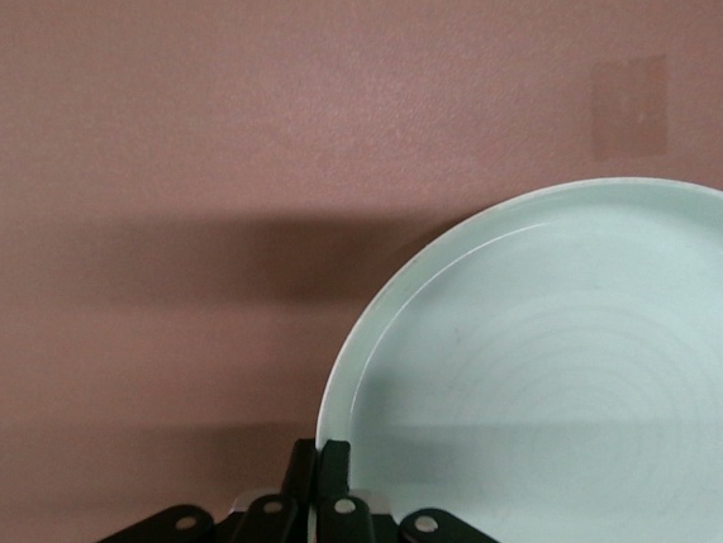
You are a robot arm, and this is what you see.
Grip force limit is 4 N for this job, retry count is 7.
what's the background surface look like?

Plain pinkish-brown surface

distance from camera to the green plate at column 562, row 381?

6.5 inches.

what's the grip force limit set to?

The grip force limit is 4 N.

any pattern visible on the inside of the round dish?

Yes, it has faint concentric rings around its middle.

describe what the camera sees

A black gripper is at the rim of a pale mint plate, which lies against a pinkish-brown surface with soft shadows across it.

